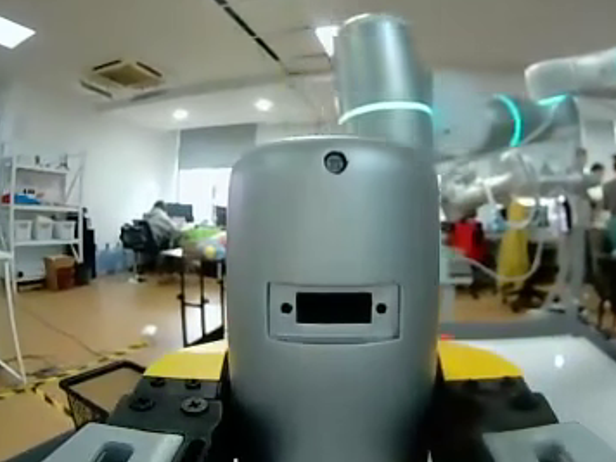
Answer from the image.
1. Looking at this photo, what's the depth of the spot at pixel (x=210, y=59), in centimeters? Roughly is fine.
349 cm
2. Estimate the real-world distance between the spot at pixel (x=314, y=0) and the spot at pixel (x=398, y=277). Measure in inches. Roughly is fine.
116 in
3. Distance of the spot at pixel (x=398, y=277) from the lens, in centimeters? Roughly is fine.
7 cm
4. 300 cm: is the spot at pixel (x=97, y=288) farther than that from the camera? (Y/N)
Y
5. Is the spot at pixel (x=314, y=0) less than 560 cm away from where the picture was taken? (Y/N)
Y
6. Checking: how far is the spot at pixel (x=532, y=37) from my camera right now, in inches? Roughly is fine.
100 in
